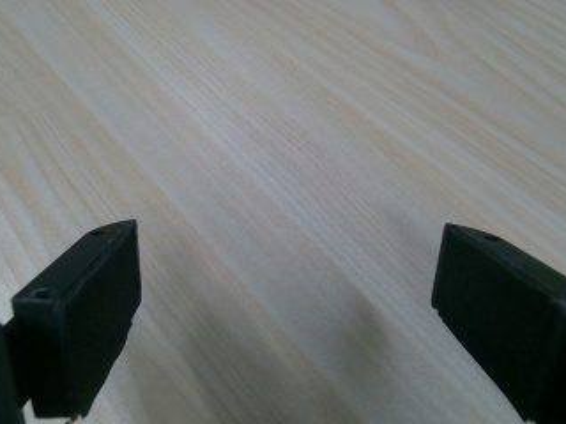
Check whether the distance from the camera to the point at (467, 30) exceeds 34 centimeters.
no
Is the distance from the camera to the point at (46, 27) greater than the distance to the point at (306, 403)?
yes
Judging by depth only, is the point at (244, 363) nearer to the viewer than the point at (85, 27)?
yes
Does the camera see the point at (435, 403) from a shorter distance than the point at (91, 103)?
yes
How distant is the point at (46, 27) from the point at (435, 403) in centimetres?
21.0
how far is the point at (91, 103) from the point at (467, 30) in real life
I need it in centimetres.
16.9
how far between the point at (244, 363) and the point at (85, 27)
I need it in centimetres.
15.6
